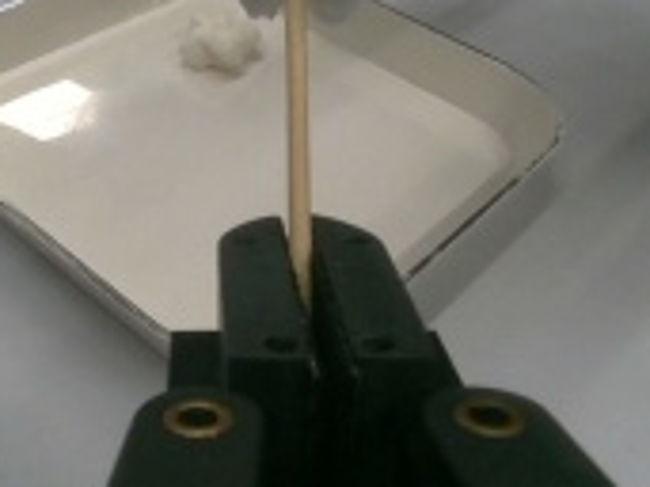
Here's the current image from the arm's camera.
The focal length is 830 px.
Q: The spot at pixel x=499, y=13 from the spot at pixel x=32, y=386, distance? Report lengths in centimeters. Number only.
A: 23.7
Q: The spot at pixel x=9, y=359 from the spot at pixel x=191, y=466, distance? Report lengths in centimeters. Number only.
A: 12.3
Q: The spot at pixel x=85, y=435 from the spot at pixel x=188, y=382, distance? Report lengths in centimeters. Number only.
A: 9.1
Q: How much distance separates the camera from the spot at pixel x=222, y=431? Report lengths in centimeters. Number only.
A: 6.9
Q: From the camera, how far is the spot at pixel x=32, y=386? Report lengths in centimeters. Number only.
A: 16.9
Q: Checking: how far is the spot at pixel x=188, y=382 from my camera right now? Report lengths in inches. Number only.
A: 3.3
